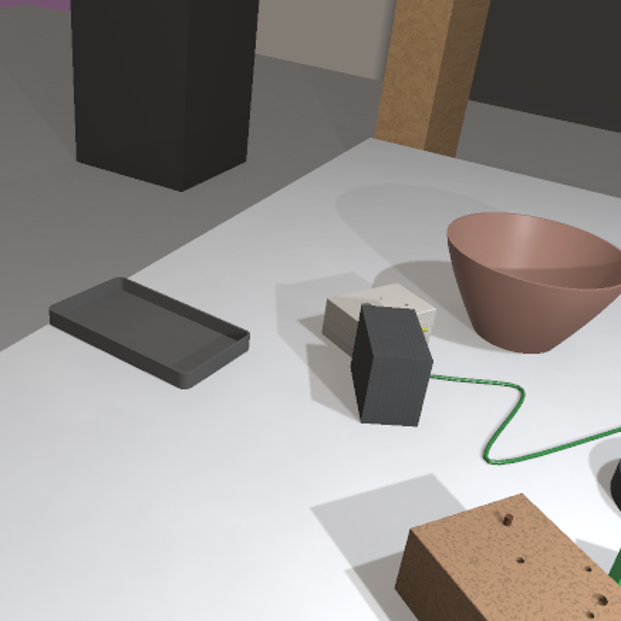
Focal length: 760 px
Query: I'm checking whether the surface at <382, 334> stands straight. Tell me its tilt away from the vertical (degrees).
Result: 90°
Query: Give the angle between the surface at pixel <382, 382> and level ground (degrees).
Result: 90°
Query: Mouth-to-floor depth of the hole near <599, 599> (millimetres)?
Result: 5 mm
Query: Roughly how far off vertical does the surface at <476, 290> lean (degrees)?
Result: 25°
